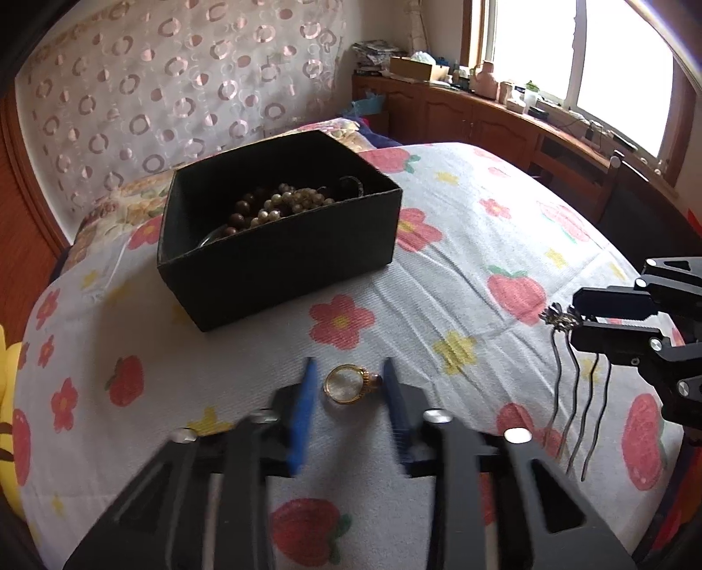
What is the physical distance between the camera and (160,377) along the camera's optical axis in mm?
123

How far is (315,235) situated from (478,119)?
1.44 m

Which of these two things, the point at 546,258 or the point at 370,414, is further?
the point at 546,258

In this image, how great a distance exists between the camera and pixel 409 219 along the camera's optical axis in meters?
0.21

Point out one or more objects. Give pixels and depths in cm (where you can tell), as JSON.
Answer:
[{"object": "black open box", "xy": [281, 228], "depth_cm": 11.6}, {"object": "gold ring", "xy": [348, 384]}, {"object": "comb", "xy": [576, 373], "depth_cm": 11.9}, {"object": "wooden cabinet", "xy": [483, 119], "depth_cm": 101.9}]

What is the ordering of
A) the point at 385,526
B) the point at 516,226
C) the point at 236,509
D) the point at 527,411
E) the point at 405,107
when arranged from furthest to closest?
the point at 405,107 > the point at 516,226 > the point at 527,411 > the point at 385,526 > the point at 236,509

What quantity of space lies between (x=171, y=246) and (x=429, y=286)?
0.506ft

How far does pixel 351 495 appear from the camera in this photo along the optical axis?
93 mm

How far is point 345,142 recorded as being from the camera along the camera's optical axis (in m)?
0.99

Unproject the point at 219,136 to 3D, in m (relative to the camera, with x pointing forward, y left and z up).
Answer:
(1.478, 0.920, 1.133)

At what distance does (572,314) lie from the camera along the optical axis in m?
0.11

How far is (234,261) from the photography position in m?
0.12

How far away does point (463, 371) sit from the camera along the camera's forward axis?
0.424ft

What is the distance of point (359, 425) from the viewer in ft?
0.37

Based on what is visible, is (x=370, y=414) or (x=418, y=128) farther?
(x=418, y=128)

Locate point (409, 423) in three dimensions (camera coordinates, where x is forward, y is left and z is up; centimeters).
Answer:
(7.6, -1.8, -3.9)

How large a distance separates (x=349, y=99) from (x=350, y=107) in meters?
0.45

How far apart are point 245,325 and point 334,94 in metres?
2.17
